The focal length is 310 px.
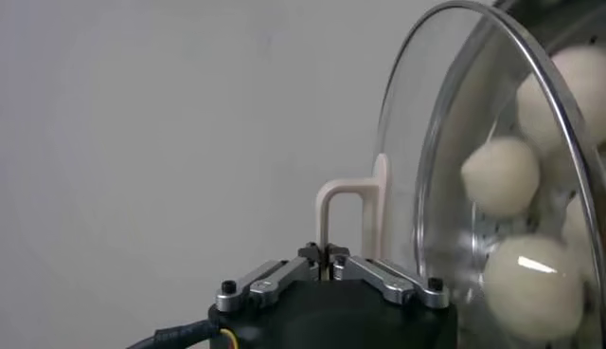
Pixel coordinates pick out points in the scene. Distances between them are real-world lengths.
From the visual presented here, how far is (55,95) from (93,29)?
14.4 cm

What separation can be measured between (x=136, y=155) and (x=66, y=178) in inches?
6.03

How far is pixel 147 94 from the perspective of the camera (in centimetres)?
56.4

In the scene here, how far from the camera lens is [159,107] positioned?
0.565 metres

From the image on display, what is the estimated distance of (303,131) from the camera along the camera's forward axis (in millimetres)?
549

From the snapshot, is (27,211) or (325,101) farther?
(27,211)

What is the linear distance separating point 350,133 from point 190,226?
34.6 centimetres

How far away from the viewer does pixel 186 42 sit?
1.791 ft

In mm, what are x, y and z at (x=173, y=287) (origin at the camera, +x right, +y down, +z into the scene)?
(-263, 219, 615)

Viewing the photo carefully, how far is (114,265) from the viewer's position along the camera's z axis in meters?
0.613

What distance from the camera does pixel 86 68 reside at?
565mm

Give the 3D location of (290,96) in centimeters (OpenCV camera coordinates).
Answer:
(-2.7, -14.0, 54.0)

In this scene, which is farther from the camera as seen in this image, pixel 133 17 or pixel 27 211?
pixel 27 211

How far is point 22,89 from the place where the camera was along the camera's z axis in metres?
0.583

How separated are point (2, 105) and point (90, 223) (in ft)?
0.905

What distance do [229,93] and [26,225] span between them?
1.585ft

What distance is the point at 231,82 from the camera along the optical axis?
1.792 feet

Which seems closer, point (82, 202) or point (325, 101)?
point (325, 101)

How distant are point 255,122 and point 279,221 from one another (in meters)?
0.185

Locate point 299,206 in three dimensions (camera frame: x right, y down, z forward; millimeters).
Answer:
(-12, 53, 573)

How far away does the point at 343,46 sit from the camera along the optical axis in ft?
1.702
